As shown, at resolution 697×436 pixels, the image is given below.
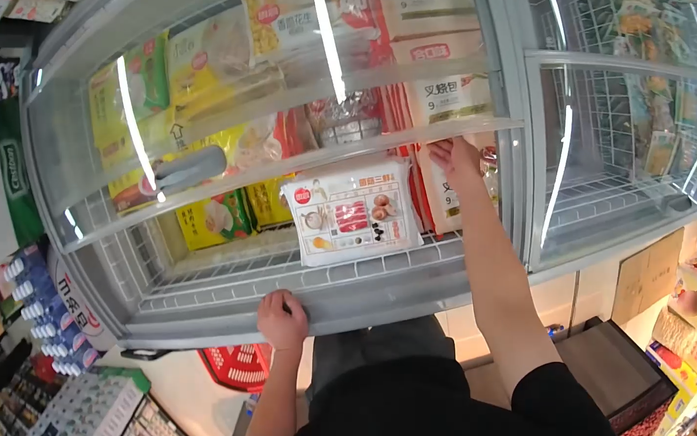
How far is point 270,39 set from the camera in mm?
487

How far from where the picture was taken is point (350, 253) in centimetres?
59.7

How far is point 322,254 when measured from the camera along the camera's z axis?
1.977 feet

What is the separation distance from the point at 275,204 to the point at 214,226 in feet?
0.754

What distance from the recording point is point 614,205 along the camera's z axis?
0.500m

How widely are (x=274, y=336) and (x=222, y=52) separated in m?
0.582

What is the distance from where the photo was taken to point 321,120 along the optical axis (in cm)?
93.1

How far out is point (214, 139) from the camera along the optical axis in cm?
63.3

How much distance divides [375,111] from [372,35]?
1.377 feet

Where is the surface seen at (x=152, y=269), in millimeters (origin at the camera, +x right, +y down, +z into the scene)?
(-620, 152, 789)

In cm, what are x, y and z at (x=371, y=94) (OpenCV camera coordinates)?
(6.4, -38.1, 87.3)

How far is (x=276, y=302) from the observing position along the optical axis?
0.519 meters

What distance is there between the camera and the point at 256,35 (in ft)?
1.595

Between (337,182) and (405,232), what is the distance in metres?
0.164

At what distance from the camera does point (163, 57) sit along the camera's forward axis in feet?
1.810

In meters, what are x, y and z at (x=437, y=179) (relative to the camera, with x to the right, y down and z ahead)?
(0.181, -0.081, 0.600)

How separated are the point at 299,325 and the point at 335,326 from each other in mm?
78

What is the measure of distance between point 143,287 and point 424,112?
875 mm
